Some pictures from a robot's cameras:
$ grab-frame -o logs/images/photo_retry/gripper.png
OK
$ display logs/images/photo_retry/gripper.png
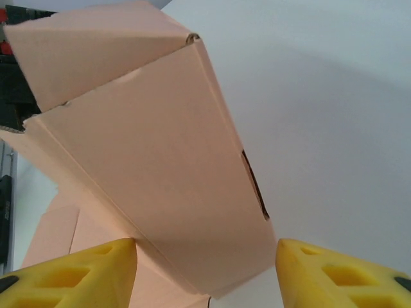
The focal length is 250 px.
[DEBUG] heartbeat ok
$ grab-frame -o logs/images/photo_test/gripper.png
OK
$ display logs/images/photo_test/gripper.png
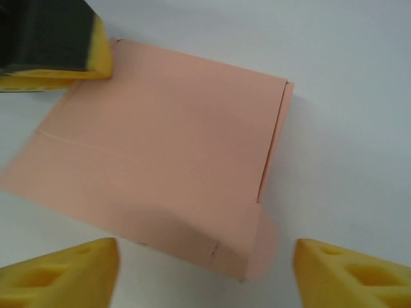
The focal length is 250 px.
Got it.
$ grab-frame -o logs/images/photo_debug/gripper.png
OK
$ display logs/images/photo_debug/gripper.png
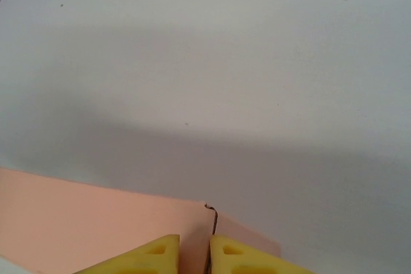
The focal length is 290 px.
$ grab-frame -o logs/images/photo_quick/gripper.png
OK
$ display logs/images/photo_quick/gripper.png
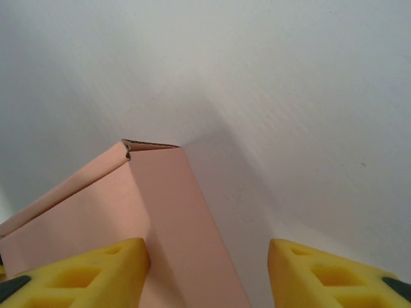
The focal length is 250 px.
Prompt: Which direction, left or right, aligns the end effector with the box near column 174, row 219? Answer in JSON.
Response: {"result": "left"}

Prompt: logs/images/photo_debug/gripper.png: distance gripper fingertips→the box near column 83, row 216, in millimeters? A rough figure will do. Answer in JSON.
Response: {"result_mm": 59}

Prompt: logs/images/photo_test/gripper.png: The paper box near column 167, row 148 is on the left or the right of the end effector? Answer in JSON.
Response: {"result": "left"}

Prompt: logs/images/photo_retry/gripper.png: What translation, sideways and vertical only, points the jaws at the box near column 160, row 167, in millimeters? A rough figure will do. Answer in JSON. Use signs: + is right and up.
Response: {"right_mm": -16, "up_mm": 34}

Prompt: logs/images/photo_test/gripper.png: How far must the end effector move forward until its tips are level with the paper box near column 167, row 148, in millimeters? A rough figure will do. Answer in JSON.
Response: {"result_mm": 68}

